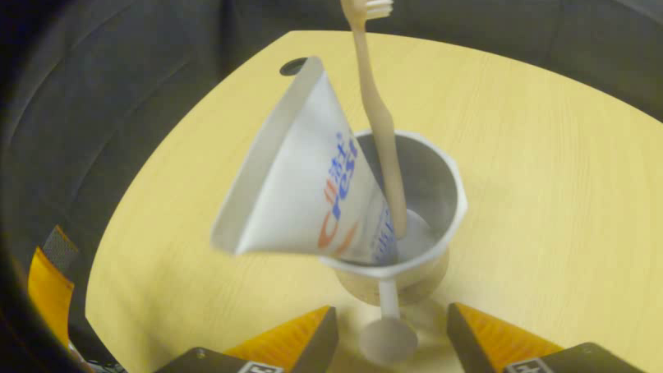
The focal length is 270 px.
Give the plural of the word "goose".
Geese.
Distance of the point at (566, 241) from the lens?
14.9 cm
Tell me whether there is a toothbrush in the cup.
Yes, there is.
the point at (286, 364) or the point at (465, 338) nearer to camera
the point at (286, 364)
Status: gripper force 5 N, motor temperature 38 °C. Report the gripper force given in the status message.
The gripper force is 5 N.
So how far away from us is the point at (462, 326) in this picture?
10.8 cm
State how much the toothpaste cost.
Can't tell from the photo.
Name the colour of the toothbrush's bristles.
The bristles are white.
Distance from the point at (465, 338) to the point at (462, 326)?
1.0 cm
